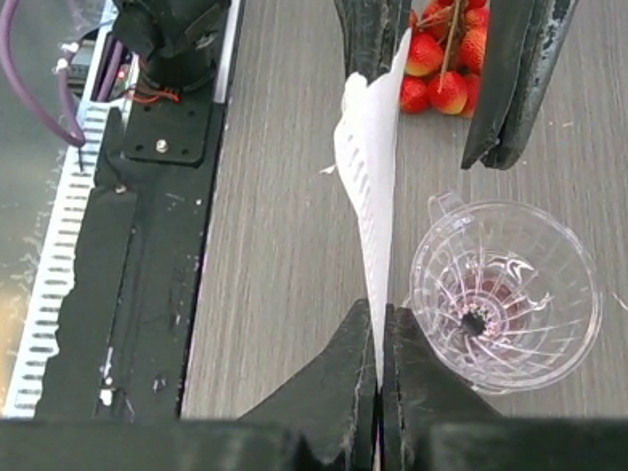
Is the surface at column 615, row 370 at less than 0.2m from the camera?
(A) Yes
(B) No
B

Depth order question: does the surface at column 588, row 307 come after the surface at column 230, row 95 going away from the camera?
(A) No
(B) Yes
A

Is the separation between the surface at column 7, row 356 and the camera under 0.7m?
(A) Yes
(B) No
A

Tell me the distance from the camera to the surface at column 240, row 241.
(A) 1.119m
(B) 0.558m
B

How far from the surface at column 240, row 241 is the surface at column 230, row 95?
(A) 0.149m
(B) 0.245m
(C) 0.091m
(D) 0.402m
A

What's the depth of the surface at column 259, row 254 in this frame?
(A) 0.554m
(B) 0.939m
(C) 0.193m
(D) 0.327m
A

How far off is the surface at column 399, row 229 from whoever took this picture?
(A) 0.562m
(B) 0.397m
A

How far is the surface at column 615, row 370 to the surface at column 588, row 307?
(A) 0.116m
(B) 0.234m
B

